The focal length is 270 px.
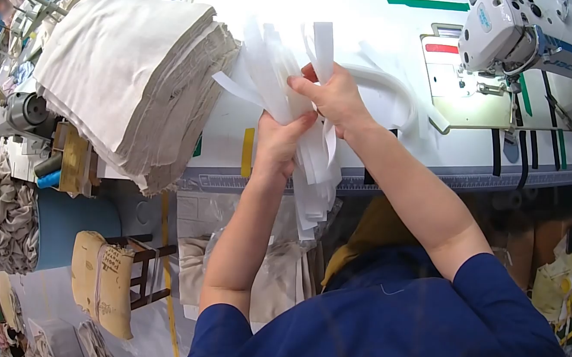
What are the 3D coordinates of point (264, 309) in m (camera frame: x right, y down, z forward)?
(-0.057, 0.383, 0.708)

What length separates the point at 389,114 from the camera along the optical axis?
0.401 m

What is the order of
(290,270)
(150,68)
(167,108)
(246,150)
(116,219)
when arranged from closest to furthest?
(150,68), (167,108), (246,150), (290,270), (116,219)

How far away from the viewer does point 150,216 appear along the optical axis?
4.300ft

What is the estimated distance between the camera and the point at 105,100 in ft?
1.047

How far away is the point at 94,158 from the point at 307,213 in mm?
542

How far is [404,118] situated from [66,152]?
729 mm

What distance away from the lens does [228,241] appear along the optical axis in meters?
0.363

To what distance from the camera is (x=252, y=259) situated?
1.232 feet

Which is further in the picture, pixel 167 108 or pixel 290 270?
pixel 290 270

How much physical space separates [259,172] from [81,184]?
52.3 centimetres

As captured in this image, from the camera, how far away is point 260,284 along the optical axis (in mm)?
710

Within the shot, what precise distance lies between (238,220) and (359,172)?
20.0 cm

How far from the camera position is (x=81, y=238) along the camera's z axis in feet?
2.645

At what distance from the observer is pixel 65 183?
49.5cm

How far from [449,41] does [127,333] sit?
1.371 metres

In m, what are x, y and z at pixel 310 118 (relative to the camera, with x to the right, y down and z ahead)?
(0.034, -0.082, 0.363)

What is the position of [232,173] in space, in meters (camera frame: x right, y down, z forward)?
(-0.093, -0.008, 0.459)

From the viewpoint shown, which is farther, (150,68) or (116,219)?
(116,219)

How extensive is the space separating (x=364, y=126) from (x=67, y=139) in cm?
65.0

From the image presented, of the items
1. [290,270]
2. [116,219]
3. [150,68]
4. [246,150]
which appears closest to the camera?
[150,68]

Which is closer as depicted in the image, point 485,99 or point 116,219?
point 485,99

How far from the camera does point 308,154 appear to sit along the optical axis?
0.369 m
